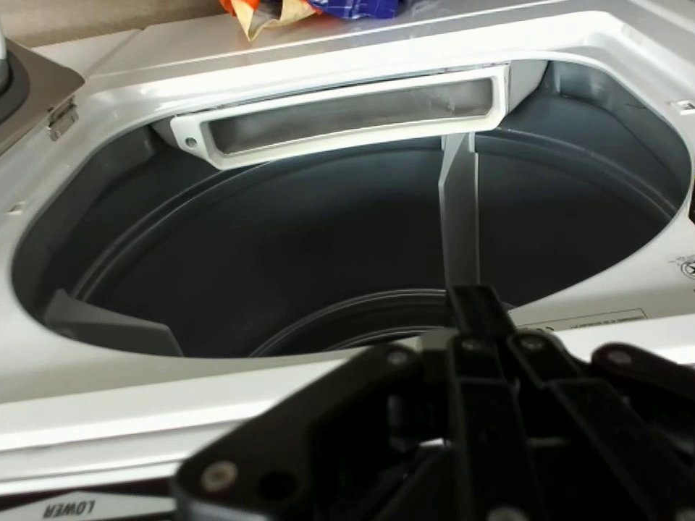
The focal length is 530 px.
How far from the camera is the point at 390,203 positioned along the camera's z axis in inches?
33.22

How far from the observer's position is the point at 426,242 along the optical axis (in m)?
0.893

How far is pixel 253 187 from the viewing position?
786 millimetres

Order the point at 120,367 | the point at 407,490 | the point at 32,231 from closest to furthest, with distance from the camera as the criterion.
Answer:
the point at 407,490
the point at 120,367
the point at 32,231

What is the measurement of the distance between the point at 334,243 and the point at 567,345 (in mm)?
671

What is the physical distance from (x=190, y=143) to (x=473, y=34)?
1.192ft

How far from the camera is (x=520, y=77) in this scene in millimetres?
638

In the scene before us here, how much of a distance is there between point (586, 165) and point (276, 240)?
1.538 feet

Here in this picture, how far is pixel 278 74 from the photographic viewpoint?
2.086ft

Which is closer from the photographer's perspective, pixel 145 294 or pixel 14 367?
pixel 14 367

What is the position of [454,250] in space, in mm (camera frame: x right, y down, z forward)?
(182, -18, 895)

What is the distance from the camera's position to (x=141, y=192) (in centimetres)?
66.2

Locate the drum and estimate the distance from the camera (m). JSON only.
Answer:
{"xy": [339, 231], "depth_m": 0.870}

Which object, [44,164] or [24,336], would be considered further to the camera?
[44,164]

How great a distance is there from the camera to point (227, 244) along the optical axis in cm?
80.9

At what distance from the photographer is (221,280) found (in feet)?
2.702

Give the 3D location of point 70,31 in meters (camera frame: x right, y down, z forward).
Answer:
(-0.484, -0.402, 0.959)

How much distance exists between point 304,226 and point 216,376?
614 mm
